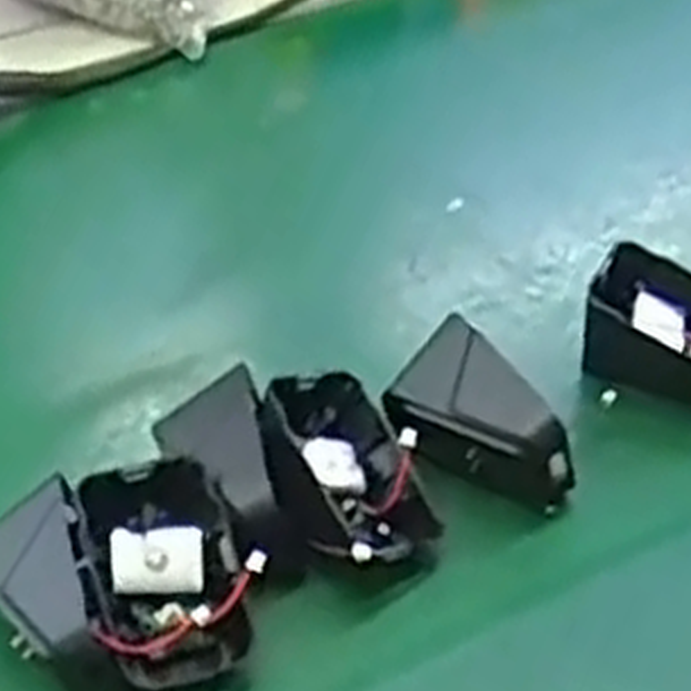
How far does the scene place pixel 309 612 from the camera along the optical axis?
46.9 centimetres

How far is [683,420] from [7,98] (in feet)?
1.21

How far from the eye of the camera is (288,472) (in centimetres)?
46.3

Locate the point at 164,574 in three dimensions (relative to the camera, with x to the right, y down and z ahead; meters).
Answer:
(-0.057, 0.072, 0.459)

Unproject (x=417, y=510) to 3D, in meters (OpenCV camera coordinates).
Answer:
(0.024, 0.055, 0.487)

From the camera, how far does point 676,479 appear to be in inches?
20.52

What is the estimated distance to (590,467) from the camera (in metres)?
0.51

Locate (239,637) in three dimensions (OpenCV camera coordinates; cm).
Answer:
(-3.3, 9.1, 45.7)

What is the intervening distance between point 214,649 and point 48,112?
0.35 metres

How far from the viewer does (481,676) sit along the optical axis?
1.566 ft

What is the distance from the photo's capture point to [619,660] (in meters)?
0.47

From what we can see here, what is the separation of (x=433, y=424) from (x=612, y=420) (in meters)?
0.07

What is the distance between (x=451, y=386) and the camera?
0.50 metres

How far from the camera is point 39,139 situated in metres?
0.71

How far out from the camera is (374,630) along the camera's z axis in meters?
0.48

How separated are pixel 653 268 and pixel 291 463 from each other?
0.571ft

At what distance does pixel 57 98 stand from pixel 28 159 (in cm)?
4.0

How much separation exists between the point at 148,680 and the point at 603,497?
6.74 inches
